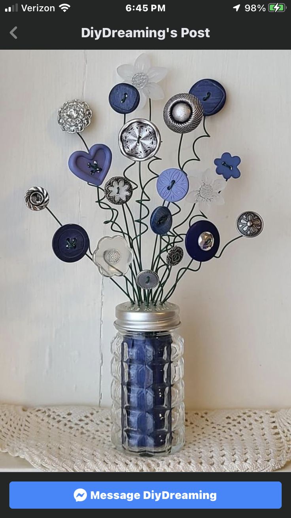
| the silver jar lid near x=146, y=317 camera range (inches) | 20 |
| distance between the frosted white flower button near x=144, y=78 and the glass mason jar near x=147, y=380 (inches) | 8 |
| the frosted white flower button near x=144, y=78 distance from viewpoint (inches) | 22 |
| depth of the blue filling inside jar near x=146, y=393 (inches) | 20 |
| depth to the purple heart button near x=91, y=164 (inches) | 22 |
